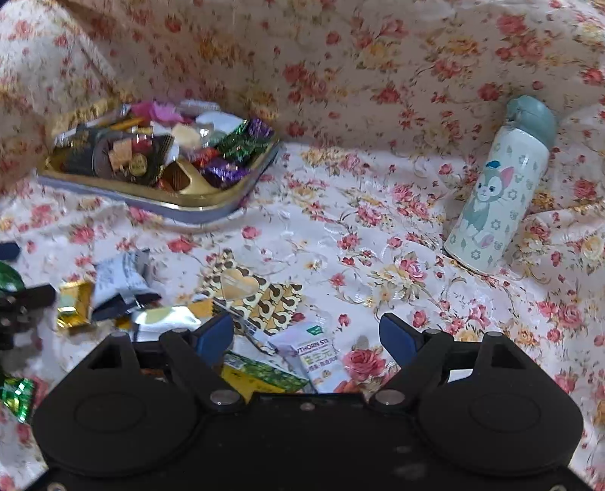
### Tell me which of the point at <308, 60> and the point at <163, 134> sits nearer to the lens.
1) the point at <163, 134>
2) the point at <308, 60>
1

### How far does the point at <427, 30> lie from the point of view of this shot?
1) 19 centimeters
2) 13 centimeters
1

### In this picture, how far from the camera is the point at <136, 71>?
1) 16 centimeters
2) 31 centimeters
2

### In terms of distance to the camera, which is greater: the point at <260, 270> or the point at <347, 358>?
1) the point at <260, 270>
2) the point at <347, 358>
1

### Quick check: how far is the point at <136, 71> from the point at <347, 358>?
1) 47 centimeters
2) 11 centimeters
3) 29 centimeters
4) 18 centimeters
1

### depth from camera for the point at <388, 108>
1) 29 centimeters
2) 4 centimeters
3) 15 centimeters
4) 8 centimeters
1

